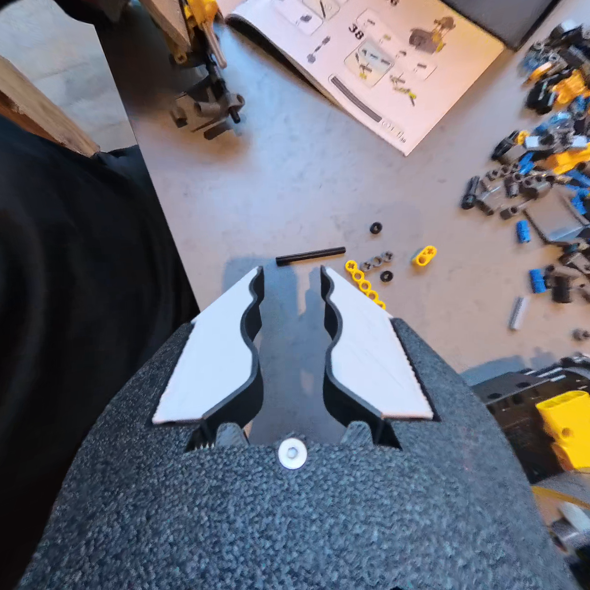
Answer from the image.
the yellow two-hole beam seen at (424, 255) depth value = 16.1 centimetres
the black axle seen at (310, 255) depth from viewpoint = 16.5 centimetres
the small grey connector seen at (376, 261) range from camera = 16.8 centimetres
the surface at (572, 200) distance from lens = 16.9 centimetres
